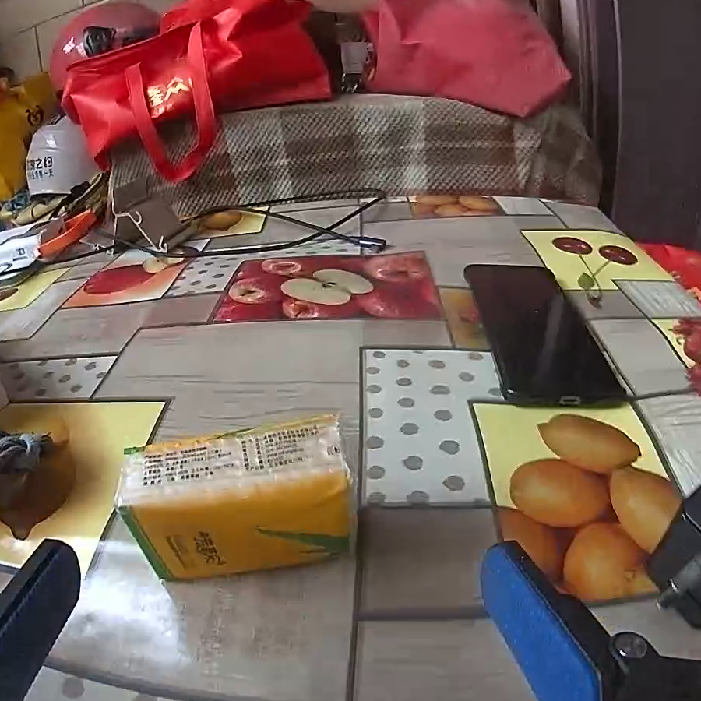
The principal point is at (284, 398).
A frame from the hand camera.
Q1. What are the camera-frame x, y, z coordinates of the black phone, in millimeters? The axes are x right, y up, z backward.
A1. (161, 41, -262)

Q2. What is the camera-relative position of the tissue pack, in millimeters, with the axes x right, y up, z backward?
A2. (-12, -31, -139)

